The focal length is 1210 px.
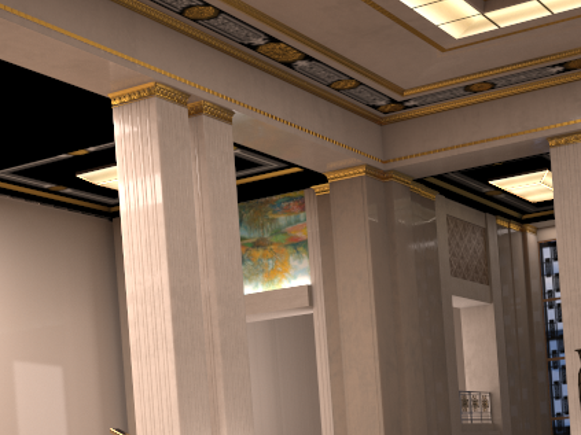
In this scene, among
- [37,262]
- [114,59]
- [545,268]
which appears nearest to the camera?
[114,59]

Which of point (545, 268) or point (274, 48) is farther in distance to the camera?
point (545, 268)

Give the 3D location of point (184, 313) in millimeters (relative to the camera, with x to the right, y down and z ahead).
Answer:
(-1372, 1235, 15807)

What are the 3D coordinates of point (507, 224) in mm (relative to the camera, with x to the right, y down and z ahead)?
(4686, 152, 26542)

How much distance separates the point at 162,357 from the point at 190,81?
3.70 metres

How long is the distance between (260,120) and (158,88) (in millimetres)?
2266

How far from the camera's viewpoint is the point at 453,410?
22693 mm

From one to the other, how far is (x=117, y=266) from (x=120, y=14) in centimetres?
866

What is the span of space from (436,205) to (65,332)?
7334mm

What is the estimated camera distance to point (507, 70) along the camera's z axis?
64.2ft

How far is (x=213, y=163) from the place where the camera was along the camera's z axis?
17032 millimetres

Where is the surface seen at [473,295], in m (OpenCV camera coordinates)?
(3.67, 1.55, 24.46)

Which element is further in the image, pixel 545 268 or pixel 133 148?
pixel 545 268

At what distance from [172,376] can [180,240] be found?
180cm

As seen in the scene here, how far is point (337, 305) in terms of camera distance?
21695 millimetres

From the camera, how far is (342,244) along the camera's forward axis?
21.0 meters

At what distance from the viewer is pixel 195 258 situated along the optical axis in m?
16.2

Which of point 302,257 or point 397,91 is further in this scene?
point 302,257

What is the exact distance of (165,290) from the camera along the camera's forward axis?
51.3 feet

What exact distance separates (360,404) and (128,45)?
303 inches

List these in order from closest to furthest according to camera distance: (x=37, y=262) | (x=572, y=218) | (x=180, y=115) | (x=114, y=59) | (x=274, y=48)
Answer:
1. (x=114, y=59)
2. (x=180, y=115)
3. (x=274, y=48)
4. (x=572, y=218)
5. (x=37, y=262)

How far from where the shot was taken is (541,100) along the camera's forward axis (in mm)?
20096

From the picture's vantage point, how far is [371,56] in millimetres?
18725
